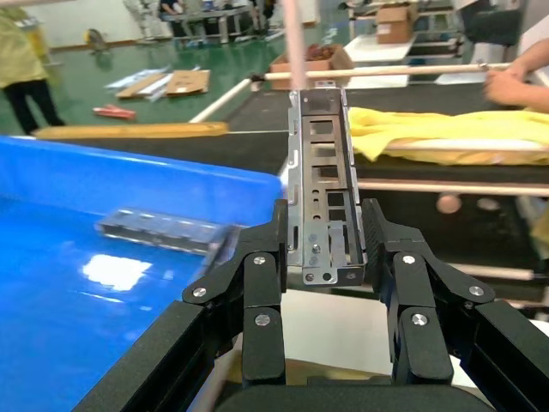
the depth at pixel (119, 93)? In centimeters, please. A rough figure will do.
493 centimeters or so.
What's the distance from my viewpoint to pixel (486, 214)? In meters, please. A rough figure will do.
1.30 meters from the camera.
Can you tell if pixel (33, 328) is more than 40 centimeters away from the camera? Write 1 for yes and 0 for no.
0
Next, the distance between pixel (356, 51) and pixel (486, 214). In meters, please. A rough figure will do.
2.09 meters or so.
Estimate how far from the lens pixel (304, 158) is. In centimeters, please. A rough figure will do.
The camera is 19 centimeters from pixel (304, 158).
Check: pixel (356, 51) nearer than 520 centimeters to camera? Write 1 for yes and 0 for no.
1
